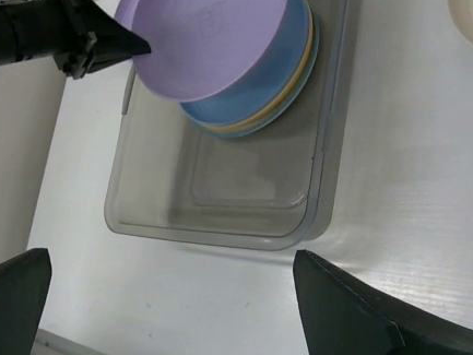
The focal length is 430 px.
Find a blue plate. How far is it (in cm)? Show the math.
Location: (253, 92)
Endpoints: (207, 123), (309, 13)
Size in pixels = √((309 - 207)² + (123 - 13)²) = 150 px
Actual size ≈ 16.7 cm
Depth = focal length · actual size / size in pixels = 430 · 16.7 / 150 = 47.9 cm
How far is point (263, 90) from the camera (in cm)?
47.4
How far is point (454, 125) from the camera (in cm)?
38.3
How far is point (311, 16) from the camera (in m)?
0.482
